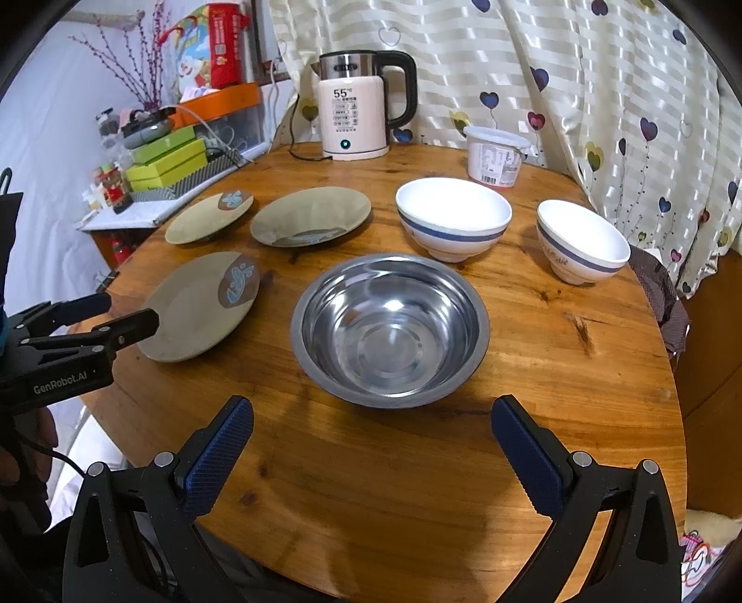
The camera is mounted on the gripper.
- If the stainless steel bowl at pixel <387, 331> stays put, which way does the large plate at pixel <209, 294> go to reach it, right or left?
- right
- Is the stainless steel bowl at pixel <387, 331> too wide for the robot's fingers, which open to 10 in? True or false?
- false
- compared to the electric kettle, is the large plate at pixel <209, 294> closer to or farther from the camera?
- closer
- If the robot picked up the large plate at pixel <209, 294>, which horizontal direction would it need to carry it to reach the electric kettle?
- right
- Judging by the image, which way, down or up, should the electric kettle go to reach the stainless steel bowl at pixel <387, 331>?
- down
- Tell me whether the large plate at pixel <209, 294> needs to go down or up in the image to reach the electric kettle.
- up
- depth check: moving the stainless steel bowl at pixel <387, 331> to the electric kettle, does it go closer to the camera or farther from it?
- farther
